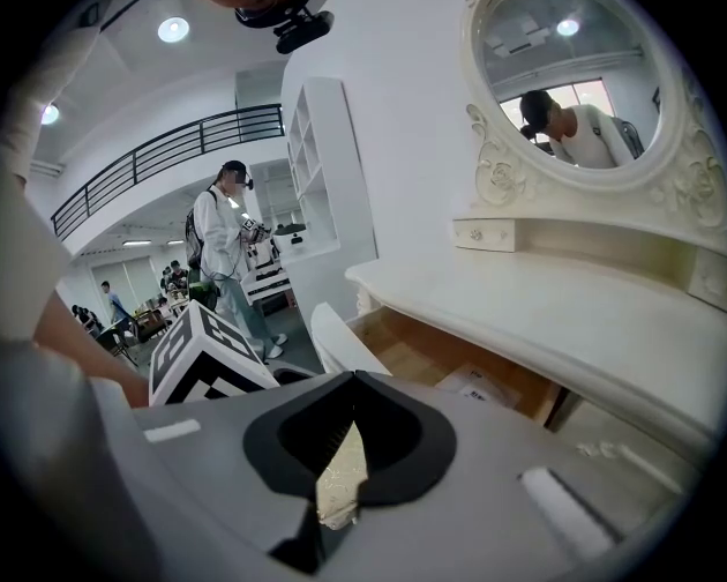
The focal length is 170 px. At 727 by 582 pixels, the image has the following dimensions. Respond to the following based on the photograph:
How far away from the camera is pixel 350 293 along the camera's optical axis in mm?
1124

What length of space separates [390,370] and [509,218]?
15.56 inches

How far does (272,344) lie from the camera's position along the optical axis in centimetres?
130.7

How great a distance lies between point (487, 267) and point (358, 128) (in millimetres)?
1053

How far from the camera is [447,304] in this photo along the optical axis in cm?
20.7

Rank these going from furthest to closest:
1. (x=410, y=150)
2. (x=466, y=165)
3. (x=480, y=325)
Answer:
(x=410, y=150), (x=466, y=165), (x=480, y=325)

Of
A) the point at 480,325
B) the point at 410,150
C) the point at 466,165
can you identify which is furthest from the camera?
the point at 410,150

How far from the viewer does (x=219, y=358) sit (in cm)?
8.0

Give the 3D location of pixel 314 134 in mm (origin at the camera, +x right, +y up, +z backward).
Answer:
(-270, 870, -753)

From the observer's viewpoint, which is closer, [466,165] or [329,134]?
[466,165]

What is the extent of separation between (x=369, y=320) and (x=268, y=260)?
7.202 ft

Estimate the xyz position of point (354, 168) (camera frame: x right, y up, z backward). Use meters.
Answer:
(-0.050, 0.729, -0.905)

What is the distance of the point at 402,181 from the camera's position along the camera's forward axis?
696 millimetres

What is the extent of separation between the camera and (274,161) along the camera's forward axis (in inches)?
93.54

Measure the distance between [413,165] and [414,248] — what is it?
364 mm

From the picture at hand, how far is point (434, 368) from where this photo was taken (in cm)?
27.1

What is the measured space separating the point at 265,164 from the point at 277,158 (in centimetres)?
23.4

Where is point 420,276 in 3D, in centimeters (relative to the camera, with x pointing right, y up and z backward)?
(10.8, 2.7, -31.9)

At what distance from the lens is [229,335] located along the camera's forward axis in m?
0.111

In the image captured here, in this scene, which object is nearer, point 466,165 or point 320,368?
point 466,165

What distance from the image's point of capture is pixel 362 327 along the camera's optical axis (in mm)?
342

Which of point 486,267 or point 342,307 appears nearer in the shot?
point 486,267

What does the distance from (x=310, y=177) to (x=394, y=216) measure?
698mm
